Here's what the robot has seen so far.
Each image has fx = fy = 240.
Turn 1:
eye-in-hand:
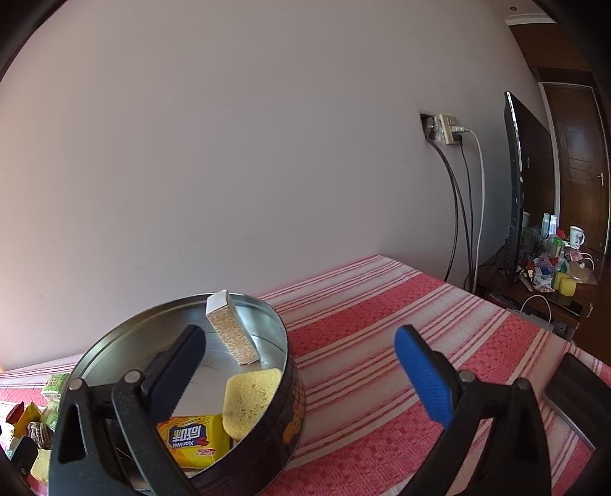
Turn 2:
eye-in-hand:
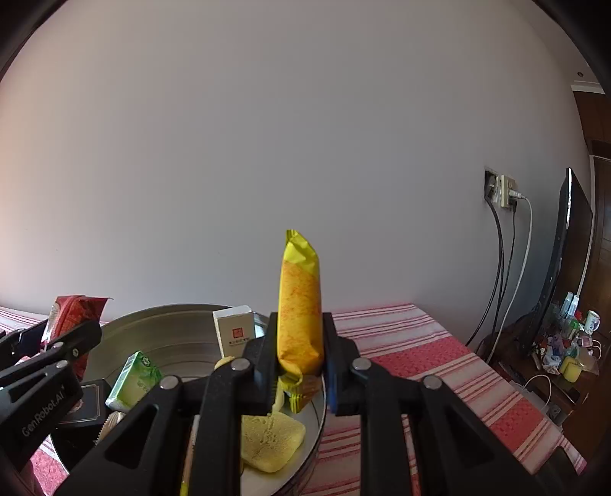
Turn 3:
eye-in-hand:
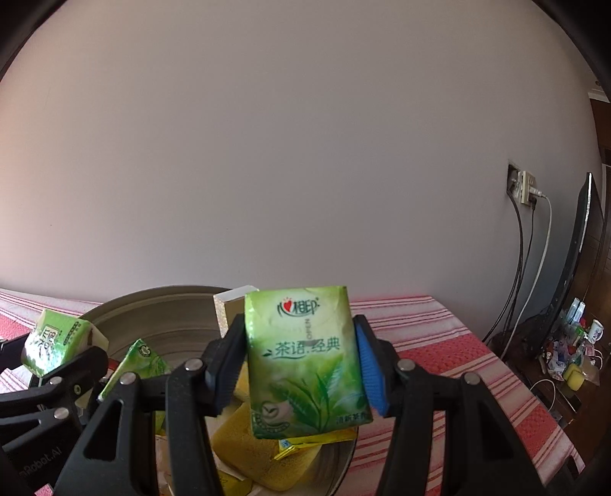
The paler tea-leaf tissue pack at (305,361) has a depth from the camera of 9 centimeters.
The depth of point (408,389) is 6 centimeters.
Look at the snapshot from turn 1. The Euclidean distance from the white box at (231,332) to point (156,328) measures 14 centimeters.
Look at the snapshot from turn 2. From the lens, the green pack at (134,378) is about 15 centimeters away.
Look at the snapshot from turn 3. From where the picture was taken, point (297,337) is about 9 centimeters away.
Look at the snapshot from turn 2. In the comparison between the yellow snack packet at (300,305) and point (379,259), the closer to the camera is the yellow snack packet at (300,305).
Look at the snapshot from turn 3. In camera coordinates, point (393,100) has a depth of 25 centimeters.
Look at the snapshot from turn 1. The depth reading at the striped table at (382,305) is 29 centimeters.
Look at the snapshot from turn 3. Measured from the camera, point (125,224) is 25 centimeters away.
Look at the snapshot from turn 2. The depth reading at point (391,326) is 34 centimeters.
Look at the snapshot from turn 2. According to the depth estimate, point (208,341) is 27 centimeters from the camera.
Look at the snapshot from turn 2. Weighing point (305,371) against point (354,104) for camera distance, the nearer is point (305,371).
